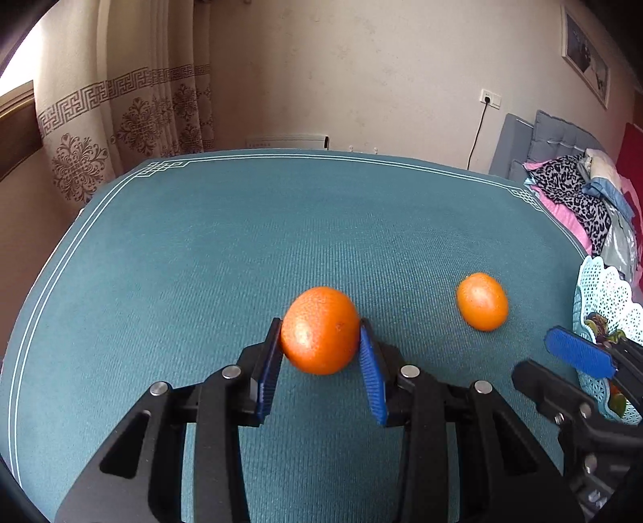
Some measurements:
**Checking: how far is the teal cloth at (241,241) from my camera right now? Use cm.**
19.6 cm.

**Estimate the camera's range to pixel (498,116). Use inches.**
40.5 in.

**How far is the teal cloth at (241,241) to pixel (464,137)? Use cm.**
153.5 cm.

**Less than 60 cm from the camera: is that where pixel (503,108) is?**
No.

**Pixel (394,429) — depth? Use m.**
0.109 m.

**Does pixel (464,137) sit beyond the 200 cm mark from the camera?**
No.

